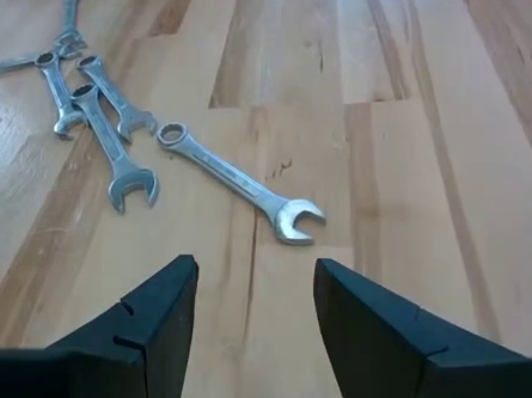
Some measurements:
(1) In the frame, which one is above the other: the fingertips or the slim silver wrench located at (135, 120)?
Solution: The slim silver wrench located at (135, 120)
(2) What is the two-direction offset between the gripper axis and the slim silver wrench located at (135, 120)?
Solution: Left 0.068 metres; up 0.023 metres
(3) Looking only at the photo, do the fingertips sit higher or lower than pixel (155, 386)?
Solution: Higher
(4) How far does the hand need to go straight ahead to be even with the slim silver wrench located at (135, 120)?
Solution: 0.170 metres
